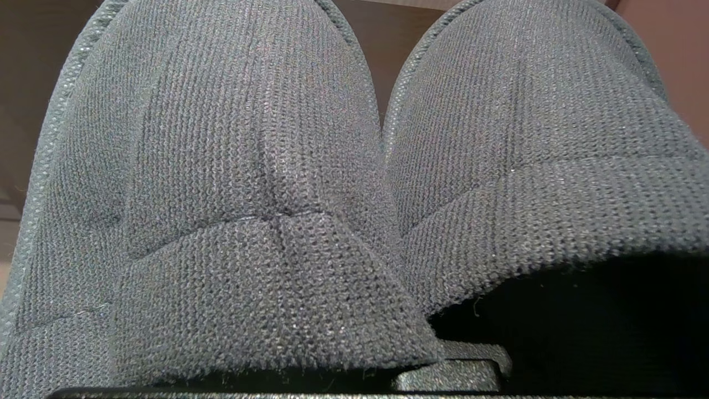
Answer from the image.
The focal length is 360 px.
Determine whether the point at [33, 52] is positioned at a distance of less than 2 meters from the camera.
Yes.
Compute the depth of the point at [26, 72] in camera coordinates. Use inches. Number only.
33.1
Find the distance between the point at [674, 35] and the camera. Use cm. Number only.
46.2
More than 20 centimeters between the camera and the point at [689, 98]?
Yes.
